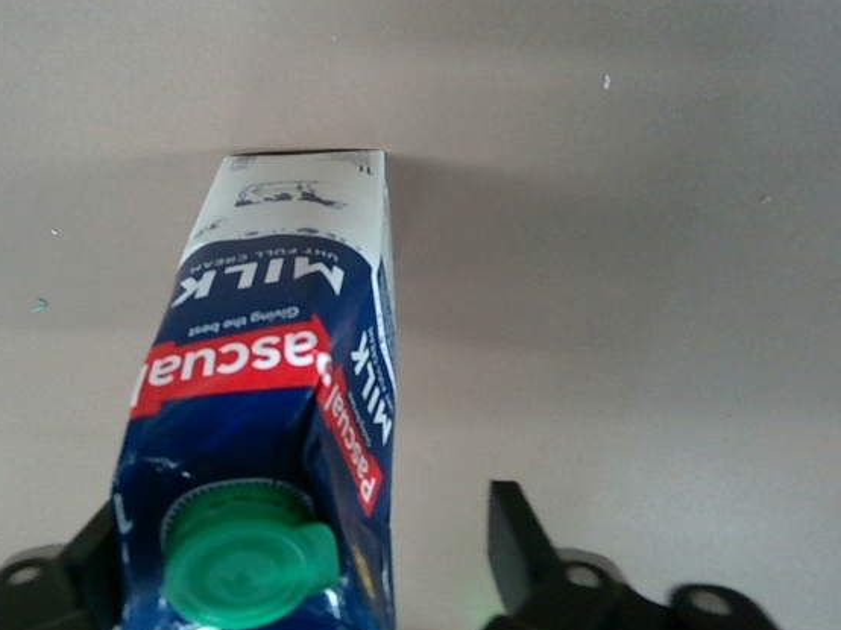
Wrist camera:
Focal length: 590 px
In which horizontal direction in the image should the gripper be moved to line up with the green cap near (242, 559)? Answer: left
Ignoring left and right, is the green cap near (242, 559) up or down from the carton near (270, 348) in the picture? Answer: down
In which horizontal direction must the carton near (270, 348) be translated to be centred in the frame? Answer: right
